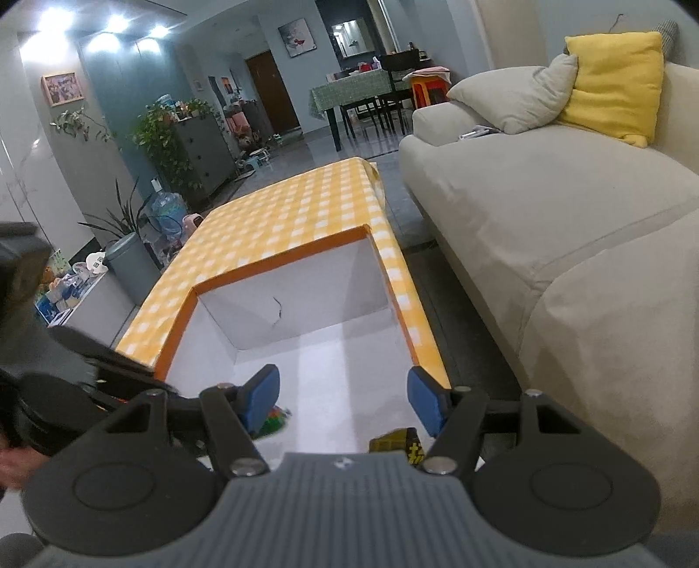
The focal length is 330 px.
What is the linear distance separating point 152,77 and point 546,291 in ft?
13.559

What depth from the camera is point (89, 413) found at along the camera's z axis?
11.5 centimetres

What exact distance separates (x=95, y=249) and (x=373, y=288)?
223.9cm

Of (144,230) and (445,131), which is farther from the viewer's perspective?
(144,230)

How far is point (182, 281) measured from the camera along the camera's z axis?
68.4 cm

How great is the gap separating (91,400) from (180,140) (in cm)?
327.1

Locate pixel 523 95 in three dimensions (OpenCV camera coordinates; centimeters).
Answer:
(55.9, -62.6, 77.2)

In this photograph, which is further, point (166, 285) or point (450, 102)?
point (450, 102)

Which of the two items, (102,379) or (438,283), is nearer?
(102,379)

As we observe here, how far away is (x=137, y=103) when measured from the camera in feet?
7.726

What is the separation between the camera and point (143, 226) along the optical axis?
7.717 ft

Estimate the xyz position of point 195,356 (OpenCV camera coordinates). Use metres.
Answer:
(-0.156, 0.065, 0.313)

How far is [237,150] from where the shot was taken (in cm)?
444.8

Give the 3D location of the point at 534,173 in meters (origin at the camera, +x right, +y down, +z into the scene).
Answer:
(0.394, -0.253, 0.565)

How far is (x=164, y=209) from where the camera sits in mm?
2433

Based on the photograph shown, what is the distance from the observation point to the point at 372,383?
31.1 cm

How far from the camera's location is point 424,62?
2.627 m

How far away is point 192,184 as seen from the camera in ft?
9.402

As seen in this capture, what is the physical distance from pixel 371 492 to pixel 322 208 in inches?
28.78

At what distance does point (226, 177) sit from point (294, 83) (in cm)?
212.2

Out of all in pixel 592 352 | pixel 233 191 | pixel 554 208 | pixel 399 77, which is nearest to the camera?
pixel 592 352

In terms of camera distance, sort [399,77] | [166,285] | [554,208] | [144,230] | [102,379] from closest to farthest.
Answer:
[102,379]
[554,208]
[166,285]
[144,230]
[399,77]

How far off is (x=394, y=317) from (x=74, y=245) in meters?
2.186
